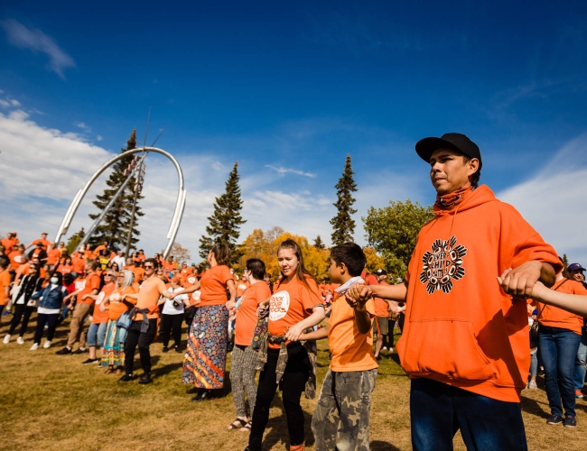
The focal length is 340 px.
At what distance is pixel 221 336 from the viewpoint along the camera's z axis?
6.34m

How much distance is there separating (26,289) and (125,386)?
614 centimetres

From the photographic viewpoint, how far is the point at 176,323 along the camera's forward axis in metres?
10.5

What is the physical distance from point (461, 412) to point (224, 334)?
5253mm

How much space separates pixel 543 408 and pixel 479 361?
6437 millimetres

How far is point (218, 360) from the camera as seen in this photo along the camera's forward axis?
20.6 feet

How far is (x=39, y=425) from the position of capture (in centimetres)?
484

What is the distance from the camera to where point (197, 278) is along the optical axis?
1310cm

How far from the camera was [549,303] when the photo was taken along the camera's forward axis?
134 cm

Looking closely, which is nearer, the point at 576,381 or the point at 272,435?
the point at 272,435

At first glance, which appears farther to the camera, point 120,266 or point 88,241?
point 88,241

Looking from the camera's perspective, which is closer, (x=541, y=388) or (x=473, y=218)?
(x=473, y=218)

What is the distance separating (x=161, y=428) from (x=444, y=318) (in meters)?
4.79

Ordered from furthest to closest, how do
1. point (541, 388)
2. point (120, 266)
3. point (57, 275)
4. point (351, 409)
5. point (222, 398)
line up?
1. point (120, 266)
2. point (57, 275)
3. point (541, 388)
4. point (222, 398)
5. point (351, 409)

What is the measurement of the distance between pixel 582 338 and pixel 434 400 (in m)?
7.62

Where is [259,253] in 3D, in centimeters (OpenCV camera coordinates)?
(-698, 586, 7006)

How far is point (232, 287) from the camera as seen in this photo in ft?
20.3

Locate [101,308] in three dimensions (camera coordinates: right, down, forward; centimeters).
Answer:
(-477, 208, 845)

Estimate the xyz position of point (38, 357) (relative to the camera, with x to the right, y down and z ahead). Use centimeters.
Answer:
(-647, 336, 862)

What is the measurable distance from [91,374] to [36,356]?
2402 millimetres

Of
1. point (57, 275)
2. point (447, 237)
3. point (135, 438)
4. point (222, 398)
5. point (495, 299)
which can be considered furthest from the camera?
point (57, 275)

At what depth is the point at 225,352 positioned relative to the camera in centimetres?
640

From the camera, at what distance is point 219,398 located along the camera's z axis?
6473 millimetres
